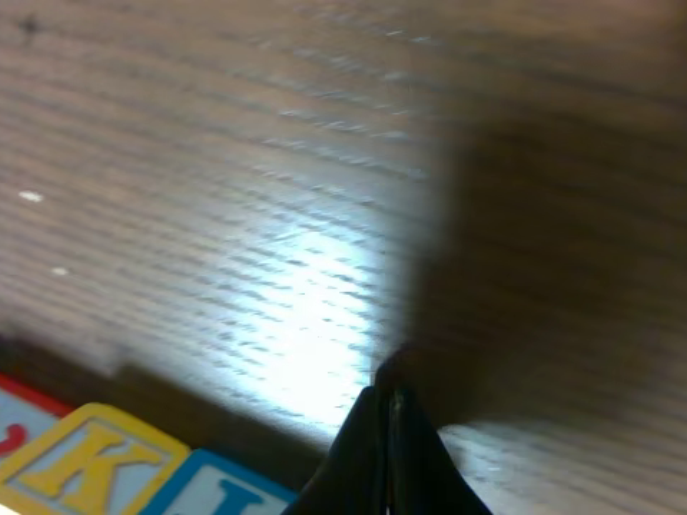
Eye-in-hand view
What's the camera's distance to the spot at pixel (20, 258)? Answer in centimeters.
~11.4 cm.
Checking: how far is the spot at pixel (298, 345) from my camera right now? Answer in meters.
~0.099 m.
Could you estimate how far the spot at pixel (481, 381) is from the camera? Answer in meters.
~0.089 m.
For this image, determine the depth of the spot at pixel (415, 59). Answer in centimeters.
~7.8 cm.
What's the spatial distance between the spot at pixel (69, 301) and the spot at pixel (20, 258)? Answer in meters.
~0.015 m.
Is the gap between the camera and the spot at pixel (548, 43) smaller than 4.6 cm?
Nope.
